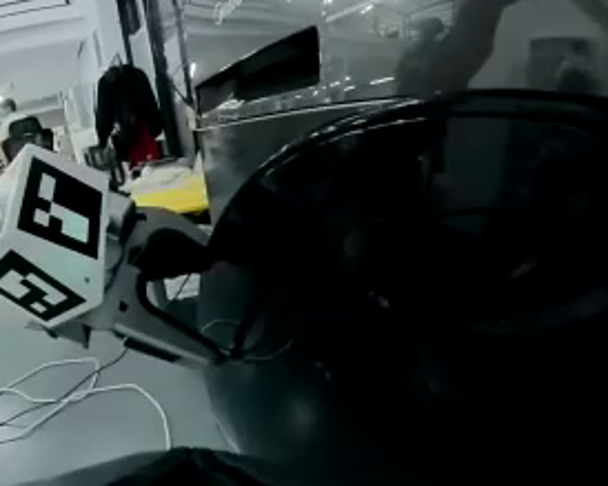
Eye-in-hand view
How much more depth does the surface at column 200, row 442 have than the surface at column 489, row 158? Tell me briefly.
Around 23.8 inches, I think.
How much more depth does the surface at column 127, row 132 have than the surface at column 365, row 3? Tell me briefly.
Around 98.8 inches, I think.
How much more depth does the surface at column 294, row 125 have than the surface at column 444, row 118? Tell me briefly.
Around 2.8 inches, I think.
